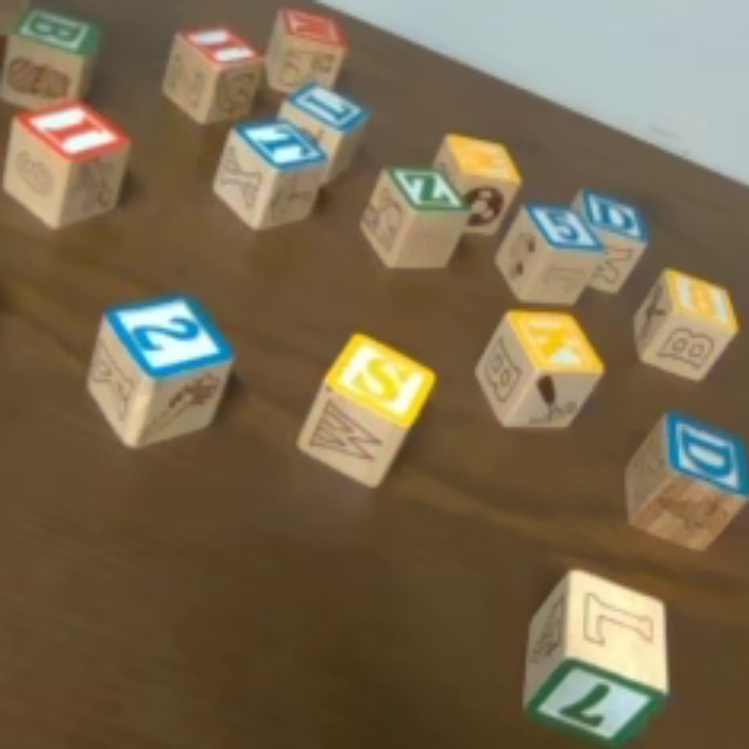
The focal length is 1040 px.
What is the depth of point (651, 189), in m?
0.570
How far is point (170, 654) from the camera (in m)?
0.263
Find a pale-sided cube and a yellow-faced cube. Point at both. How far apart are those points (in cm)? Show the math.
Pale-sided cube: at (597, 667), depth ≈ 26.9 cm
Yellow-faced cube: at (377, 387), depth ≈ 31.9 cm
Difference across the image ≈ 9.1 cm
Depth difference = 31.9 − 26.9 = 5.0 cm
Distance = √(difference across the image² + depth difference²) = √(9.1² + 5.0²) = 10.4 cm
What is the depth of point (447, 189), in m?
0.425
